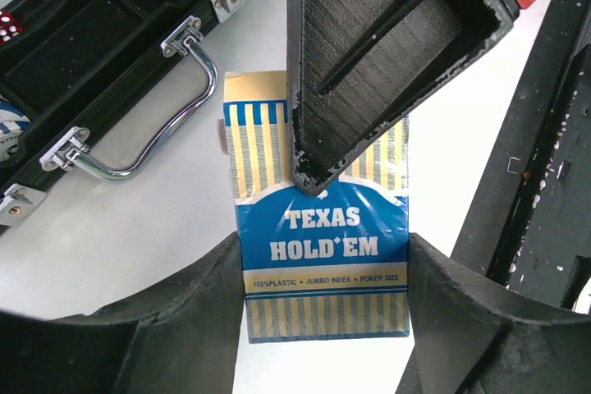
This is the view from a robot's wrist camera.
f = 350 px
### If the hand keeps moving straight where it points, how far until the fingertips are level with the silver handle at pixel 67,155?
7.7 centimetres.

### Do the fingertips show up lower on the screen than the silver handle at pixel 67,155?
Yes.

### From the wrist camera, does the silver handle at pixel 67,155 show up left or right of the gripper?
Left.

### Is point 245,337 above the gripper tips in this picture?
No.

